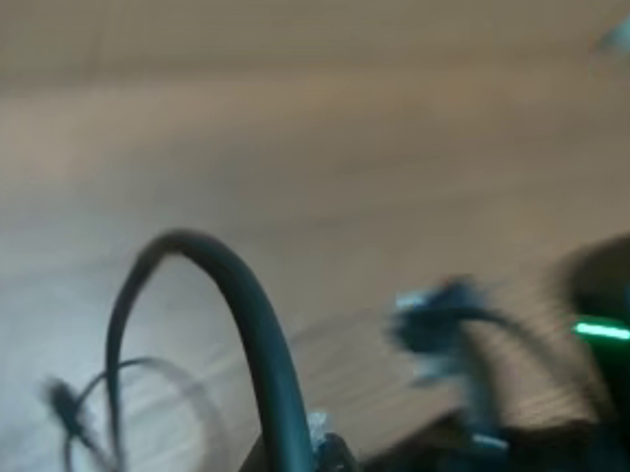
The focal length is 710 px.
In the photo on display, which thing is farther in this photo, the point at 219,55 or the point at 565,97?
the point at 565,97

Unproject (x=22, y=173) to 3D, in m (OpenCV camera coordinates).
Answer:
(-0.227, -0.049, 0.549)

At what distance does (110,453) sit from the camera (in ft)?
1.630

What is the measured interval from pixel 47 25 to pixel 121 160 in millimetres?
121

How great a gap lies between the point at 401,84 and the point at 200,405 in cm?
41.3

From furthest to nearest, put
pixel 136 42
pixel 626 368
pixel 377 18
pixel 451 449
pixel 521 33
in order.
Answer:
pixel 521 33 > pixel 377 18 > pixel 136 42 > pixel 451 449 > pixel 626 368

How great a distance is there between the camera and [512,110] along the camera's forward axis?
0.827 m

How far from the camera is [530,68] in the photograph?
0.875 metres

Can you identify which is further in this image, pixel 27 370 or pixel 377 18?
pixel 377 18

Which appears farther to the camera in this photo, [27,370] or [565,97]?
[565,97]

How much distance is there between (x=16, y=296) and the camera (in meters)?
0.511

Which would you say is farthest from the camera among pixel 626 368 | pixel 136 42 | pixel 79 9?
pixel 136 42

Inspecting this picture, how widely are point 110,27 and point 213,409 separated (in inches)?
12.21

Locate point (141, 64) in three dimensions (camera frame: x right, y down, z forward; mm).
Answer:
(-153, -152, 620)

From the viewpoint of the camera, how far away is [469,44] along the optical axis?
2.678 feet

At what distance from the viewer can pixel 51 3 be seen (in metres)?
0.511

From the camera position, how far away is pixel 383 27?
71.1 centimetres

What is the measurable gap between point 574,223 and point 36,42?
1.902 ft

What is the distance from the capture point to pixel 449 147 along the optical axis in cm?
75.9

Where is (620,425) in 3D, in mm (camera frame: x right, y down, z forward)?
(114, 71, 269)

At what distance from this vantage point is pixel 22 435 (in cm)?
47.8

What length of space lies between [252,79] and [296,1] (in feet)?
0.312

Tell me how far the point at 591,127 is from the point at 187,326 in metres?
0.585
